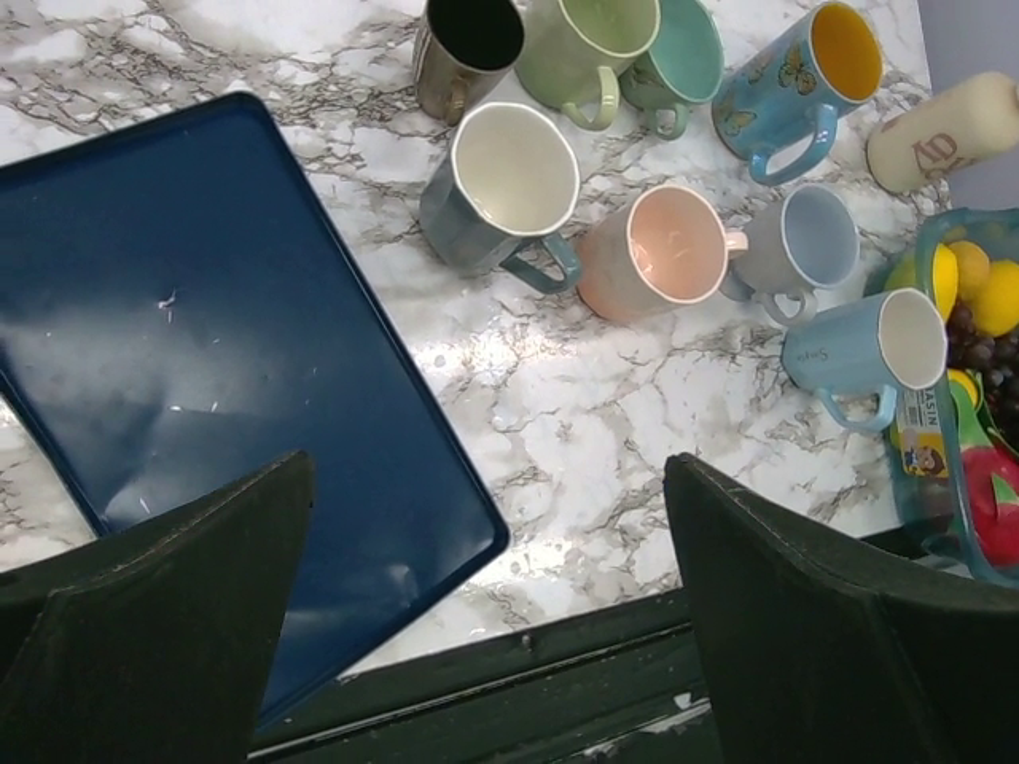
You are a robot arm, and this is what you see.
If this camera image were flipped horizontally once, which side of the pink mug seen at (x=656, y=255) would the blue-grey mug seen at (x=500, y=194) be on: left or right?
right
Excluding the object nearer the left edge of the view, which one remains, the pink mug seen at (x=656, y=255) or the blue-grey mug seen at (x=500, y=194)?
the pink mug
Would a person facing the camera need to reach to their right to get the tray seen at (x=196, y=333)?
yes
